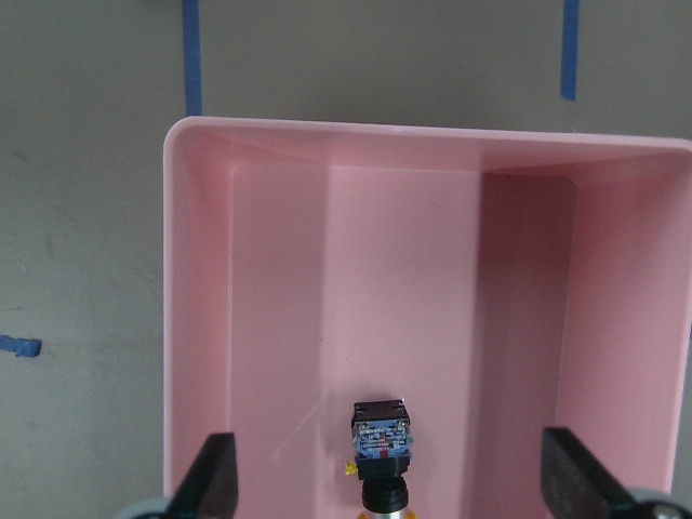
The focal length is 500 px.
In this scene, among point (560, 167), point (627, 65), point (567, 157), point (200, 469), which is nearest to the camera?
point (200, 469)

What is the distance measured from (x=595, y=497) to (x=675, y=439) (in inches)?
6.75

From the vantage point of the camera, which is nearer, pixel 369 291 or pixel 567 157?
pixel 567 157

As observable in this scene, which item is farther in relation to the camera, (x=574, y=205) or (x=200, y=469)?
(x=574, y=205)

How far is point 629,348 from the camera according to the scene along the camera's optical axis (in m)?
0.272

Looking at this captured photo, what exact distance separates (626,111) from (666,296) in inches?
5.21

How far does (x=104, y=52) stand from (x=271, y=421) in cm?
25.1

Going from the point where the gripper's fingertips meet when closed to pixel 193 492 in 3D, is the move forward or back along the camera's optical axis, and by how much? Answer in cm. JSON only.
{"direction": "back", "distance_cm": 4.7}

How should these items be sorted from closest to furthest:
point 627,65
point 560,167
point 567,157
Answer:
point 567,157 → point 560,167 → point 627,65

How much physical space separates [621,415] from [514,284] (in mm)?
95

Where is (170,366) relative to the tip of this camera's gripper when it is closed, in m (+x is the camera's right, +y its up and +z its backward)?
(-0.090, 0.012, -0.060)

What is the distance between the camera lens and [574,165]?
28.6cm

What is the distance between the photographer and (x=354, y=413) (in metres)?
0.312

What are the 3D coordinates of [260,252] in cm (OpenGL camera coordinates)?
(-5.5, 0.6, -31.5)

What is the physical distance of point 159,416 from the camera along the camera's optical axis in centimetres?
32.3

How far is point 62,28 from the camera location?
11.80 inches

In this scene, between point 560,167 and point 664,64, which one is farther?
point 664,64

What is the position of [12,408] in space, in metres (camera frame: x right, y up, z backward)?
(-0.214, -0.094, -0.319)

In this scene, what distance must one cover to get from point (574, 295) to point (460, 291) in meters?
0.074

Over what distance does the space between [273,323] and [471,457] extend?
0.522 ft

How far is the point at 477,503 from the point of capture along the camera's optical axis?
336mm

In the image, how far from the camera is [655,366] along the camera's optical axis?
0.835ft

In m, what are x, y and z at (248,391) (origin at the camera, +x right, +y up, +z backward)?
(-0.064, -0.084, -0.323)

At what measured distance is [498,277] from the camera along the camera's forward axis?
0.323 m

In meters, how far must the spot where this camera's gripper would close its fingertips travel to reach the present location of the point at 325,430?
0.177

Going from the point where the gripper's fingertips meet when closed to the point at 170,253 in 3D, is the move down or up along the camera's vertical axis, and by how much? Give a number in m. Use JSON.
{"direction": "up", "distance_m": 0.061}

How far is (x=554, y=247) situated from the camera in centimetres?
32.2
